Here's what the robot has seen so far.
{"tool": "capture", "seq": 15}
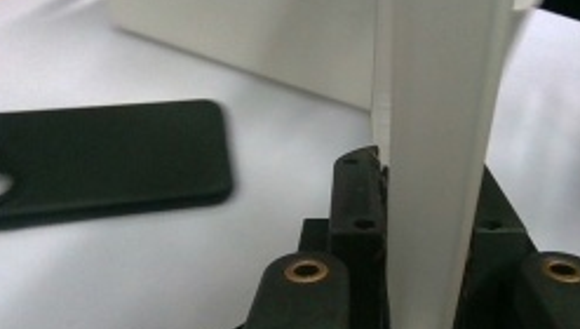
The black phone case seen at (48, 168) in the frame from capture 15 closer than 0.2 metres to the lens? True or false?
false
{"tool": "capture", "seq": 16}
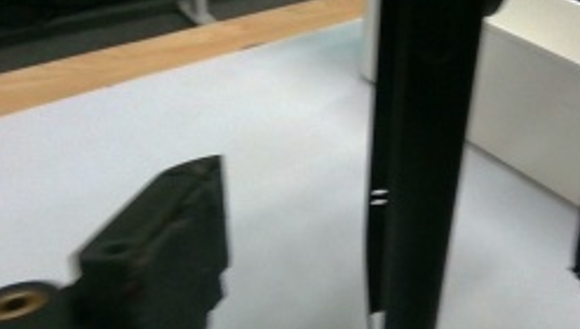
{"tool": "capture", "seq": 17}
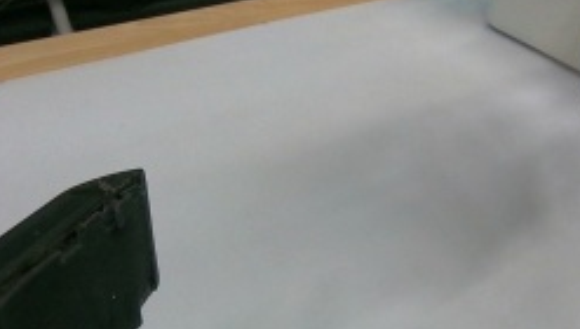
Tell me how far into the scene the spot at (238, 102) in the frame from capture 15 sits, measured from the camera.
about 0.33 metres
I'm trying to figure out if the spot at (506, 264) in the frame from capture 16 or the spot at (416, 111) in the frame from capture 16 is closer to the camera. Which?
the spot at (416, 111) in the frame from capture 16
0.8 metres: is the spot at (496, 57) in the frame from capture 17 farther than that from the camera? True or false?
false
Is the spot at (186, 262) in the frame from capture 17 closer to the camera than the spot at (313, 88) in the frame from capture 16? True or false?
true
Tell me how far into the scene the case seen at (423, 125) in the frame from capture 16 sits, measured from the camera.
about 0.08 metres
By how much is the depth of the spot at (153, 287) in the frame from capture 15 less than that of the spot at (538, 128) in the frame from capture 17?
0.10 metres
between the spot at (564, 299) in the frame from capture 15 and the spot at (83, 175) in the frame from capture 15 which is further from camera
the spot at (83, 175) in the frame from capture 15
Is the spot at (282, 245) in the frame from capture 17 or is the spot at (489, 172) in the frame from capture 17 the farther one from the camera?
the spot at (489, 172) in the frame from capture 17
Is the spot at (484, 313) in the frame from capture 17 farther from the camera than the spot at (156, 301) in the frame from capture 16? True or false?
true
